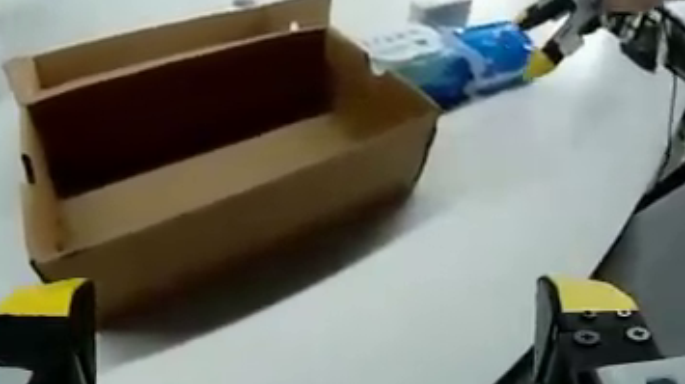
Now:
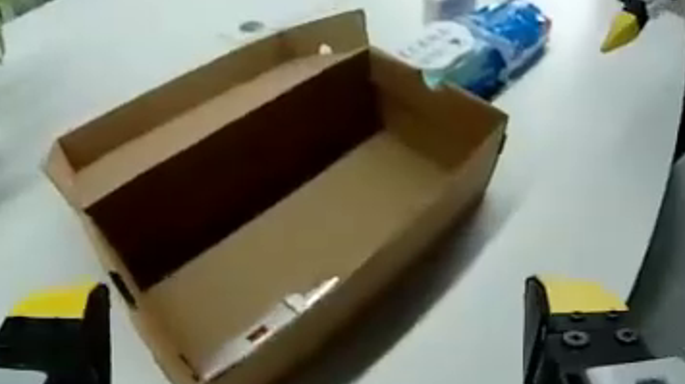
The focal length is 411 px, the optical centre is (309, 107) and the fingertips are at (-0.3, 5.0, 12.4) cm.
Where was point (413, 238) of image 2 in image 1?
[304, 195]
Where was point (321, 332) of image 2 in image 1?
[197, 258]
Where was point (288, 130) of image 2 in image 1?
[231, 84]
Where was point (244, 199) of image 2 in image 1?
[177, 139]
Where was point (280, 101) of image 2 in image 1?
[227, 54]
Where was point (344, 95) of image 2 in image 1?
[297, 68]
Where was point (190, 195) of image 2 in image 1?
[125, 119]
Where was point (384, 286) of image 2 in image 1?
[284, 235]
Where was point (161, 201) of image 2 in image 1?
[96, 116]
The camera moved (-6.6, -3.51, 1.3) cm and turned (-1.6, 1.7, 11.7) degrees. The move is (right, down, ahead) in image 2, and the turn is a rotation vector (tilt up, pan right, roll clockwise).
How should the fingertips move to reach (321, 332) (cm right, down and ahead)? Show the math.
Match in image 1: (197, 258)
Lens distortion: too large to triangulate
Estimated depth ≈ 22.4 cm
Right of the camera ≈ 0.7 cm
Down from the camera ≈ 13.8 cm
Offset = (right, down, depth) - fingertips = (0.7, 13.8, 22.4) - (-0.3, 5.0, 12.4) = (1.0, 8.8, 10.0) cm
Between the fingers? no
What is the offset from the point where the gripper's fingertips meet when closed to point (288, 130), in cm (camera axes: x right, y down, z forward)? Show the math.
Match in image 1: (231, 84)
Lens distortion: small
Without the rotation = (231, 84) rotated by (1.6, -1.7, -11.7) degrees = (214, 90)
Disparity in x = 214 - 288 = -74 px
Pixels from centre = 214 - 309 = -95 px
Depth = (focal length · move right - pixels from centre · move ahead) / disparity = (411 · (-6.6) - (-95) · 1.3) / (-74) = (-2712.6 - (-123.5)) / (-74) = -2589.1 / (-74) = 35.0 cm
Right of the camera = (x - centre x) · depth / focal length = (288 - 309) · 35.0 / 411 = -1.8 cm
Down from the camera = (y - centre y) · depth / focal length = (130 - 107) · 35.0 / 411 = 2.0 cm
Offset = (right, down, depth) - fingertips = (-1.8, 2.0, 35.0) - (-0.3, 5.0, 12.4) = (-1.5, -3.0, 22.6) cm
Between the fingers? no
